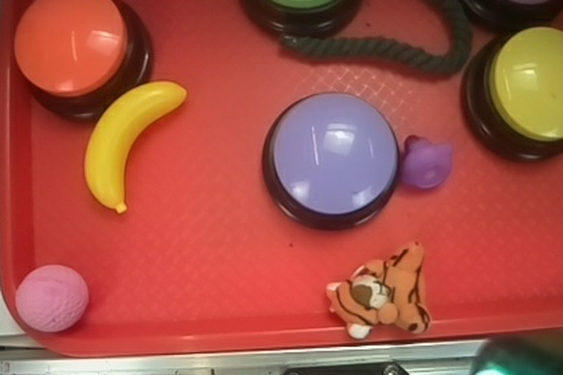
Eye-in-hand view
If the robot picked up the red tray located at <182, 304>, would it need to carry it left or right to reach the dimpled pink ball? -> Left
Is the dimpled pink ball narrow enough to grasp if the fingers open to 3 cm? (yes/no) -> No
